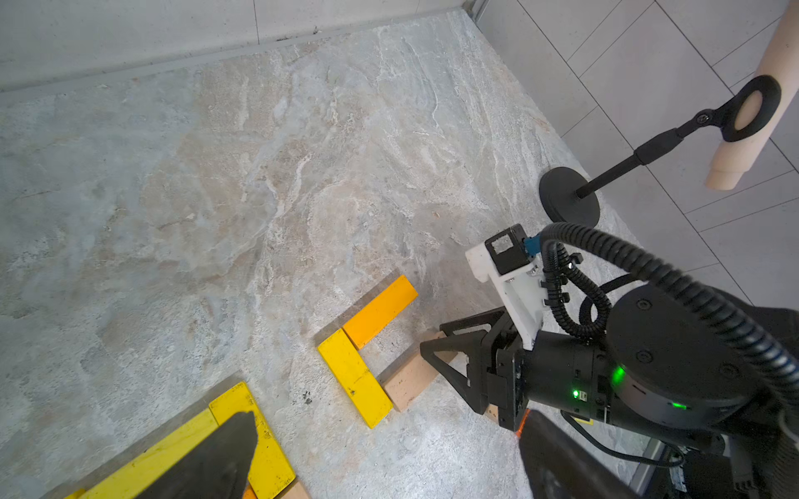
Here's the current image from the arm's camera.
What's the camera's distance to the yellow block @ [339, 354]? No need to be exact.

Around 27 centimetres

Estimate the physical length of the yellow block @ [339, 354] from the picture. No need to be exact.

Around 9 centimetres

